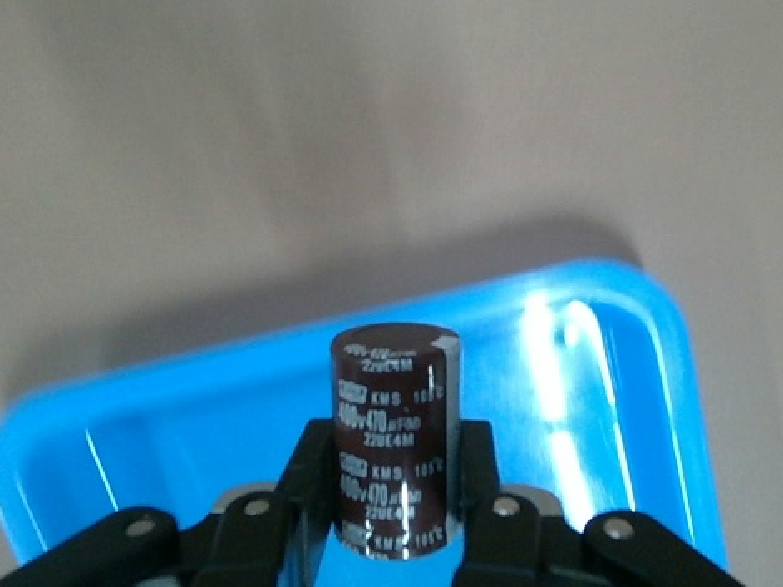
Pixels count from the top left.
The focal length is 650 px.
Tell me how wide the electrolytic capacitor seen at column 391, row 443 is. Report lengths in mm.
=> Around 27 millimetres
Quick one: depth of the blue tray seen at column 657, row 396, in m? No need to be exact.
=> Around 0.24 metres
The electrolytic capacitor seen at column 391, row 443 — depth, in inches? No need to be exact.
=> Around 5 inches
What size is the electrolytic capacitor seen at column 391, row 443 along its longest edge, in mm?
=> Around 51 millimetres
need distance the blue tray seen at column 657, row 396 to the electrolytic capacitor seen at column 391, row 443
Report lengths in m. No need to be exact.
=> Around 0.14 metres
